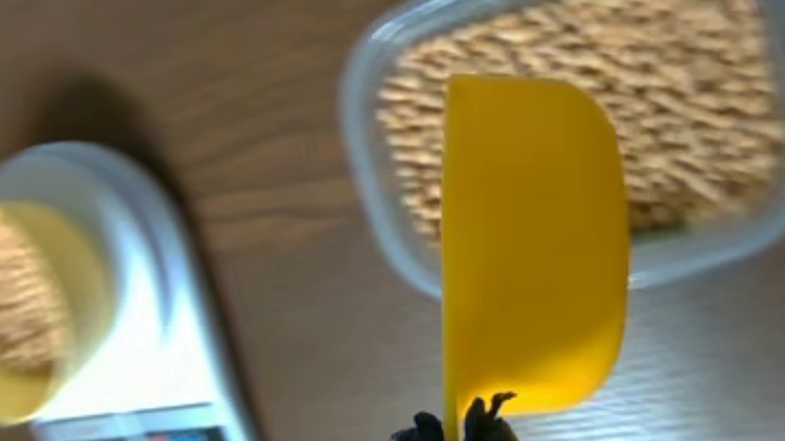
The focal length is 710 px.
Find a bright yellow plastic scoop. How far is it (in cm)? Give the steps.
Location: (536, 231)
Opposite edges: (534, 81), (534, 411)
Span in the image = 411 - 81 = 330 px
Real span ~ 5.6 cm
Distance = focal length * real span / span in the image = 710 * 5.6 / 330 = 12.0 cm
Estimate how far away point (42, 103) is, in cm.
41.8
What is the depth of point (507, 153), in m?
0.117
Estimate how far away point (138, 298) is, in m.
0.373
